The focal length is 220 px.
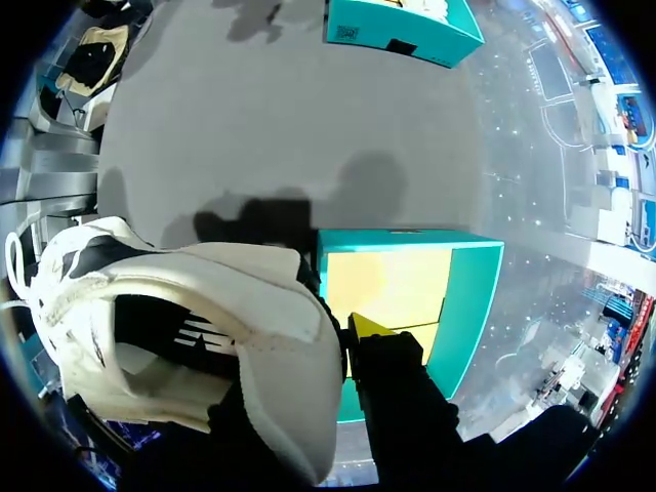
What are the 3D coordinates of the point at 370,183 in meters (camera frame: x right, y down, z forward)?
(0.068, -0.094, 0.380)

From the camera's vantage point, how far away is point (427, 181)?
38.9 centimetres

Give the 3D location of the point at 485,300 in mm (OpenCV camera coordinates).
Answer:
(272, 116, 305)

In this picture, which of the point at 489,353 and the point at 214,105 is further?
the point at 489,353

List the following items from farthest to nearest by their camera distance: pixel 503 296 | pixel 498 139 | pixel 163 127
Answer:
1. pixel 503 296
2. pixel 498 139
3. pixel 163 127

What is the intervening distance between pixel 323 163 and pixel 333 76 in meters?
0.184

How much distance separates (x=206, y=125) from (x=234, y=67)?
0.141 m

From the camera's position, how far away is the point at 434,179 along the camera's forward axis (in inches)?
15.32

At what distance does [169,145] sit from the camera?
32.4 centimetres

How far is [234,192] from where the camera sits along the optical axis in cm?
35.9

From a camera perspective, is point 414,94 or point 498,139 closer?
point 414,94

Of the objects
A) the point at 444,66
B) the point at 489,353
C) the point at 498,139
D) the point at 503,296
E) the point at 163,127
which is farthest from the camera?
the point at 489,353

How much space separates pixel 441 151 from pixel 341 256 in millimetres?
294

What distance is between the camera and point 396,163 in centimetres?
37.8

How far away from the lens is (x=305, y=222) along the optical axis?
0.382 m

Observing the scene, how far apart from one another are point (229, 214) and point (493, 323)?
741mm

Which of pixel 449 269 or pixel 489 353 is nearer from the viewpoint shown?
pixel 449 269

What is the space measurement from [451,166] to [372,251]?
11.37 inches

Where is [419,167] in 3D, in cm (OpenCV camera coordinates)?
(16.8, -13.2, 38.3)

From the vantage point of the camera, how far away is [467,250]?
364mm

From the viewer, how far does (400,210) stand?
0.394 metres

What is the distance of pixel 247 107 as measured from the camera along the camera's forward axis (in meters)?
0.333

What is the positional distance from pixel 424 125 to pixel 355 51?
215mm
